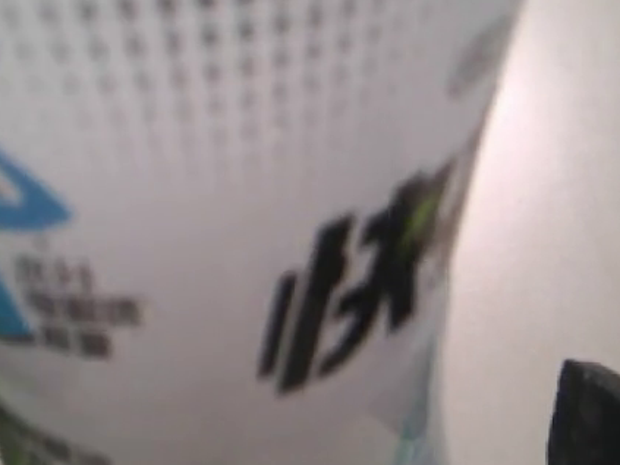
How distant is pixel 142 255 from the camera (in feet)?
0.154

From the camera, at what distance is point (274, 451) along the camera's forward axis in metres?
0.067

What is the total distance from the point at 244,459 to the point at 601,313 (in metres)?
0.135

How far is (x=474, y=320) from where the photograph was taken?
175 mm

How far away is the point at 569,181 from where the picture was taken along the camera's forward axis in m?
0.213

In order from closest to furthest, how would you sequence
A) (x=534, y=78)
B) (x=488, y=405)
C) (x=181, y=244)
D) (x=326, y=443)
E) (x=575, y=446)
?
(x=181, y=244)
(x=326, y=443)
(x=575, y=446)
(x=488, y=405)
(x=534, y=78)

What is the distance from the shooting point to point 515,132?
230mm

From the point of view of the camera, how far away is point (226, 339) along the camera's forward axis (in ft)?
0.179

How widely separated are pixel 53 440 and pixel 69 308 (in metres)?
0.022

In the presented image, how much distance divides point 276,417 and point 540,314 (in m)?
0.127

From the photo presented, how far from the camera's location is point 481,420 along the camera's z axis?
155mm

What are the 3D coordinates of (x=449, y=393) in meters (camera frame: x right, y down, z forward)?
(0.030, 0.035, 0.159)

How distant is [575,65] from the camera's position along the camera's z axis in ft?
0.850

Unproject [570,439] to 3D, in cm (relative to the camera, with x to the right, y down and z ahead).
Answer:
(4.1, 3.2, 11.7)

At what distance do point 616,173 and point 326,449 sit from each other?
17.3cm

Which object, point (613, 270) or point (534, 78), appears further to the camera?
point (534, 78)

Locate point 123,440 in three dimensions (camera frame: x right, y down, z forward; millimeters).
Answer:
(-16, 18, 62)

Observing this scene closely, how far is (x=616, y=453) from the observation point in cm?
10.4

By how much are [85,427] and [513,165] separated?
0.179 m

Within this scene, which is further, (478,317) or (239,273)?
(478,317)

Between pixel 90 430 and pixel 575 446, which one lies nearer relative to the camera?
pixel 90 430

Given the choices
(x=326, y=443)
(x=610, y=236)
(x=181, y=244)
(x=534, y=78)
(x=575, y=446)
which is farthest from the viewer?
(x=534, y=78)
